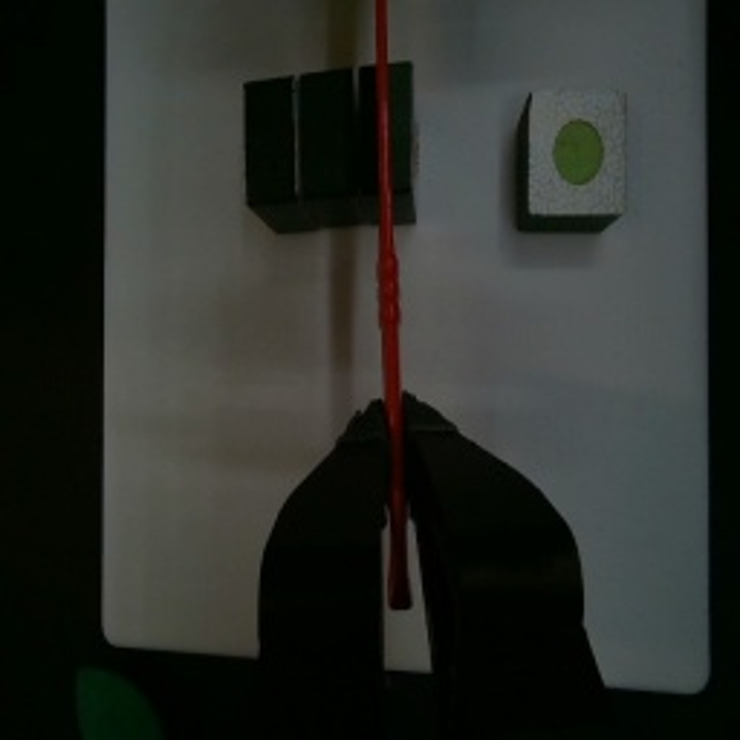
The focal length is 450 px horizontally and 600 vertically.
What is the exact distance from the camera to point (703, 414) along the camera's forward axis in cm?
18.2

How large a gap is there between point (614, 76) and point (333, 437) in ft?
0.540

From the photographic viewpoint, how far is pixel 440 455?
9.9 centimetres

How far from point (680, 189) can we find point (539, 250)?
0.059 metres

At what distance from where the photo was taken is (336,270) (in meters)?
0.201

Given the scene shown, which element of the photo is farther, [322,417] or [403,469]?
[322,417]

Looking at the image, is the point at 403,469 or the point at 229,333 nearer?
the point at 403,469

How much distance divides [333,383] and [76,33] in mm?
178

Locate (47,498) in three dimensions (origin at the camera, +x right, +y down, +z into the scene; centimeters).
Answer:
(-15.9, 4.6, 21.8)

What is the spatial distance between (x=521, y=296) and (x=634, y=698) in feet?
0.439

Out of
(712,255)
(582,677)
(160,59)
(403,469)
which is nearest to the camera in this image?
(582,677)

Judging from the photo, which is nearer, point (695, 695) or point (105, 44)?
point (695, 695)

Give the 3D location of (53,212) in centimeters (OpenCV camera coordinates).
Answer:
(-15.5, -5.8, 21.7)

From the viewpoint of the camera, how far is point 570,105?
0.556 ft

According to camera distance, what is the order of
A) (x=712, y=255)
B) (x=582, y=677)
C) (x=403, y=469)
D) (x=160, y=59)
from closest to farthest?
(x=582, y=677) < (x=403, y=469) < (x=712, y=255) < (x=160, y=59)

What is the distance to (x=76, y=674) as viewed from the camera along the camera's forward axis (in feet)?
0.709

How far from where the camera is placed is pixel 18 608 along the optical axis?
0.723ft

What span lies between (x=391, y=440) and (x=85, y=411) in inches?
6.95

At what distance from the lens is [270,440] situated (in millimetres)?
204

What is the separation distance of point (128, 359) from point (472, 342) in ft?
0.523

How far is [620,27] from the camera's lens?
0.186 metres

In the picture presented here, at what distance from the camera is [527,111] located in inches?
6.95

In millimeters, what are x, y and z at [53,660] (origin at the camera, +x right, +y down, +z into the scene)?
(-156, 105, 218)
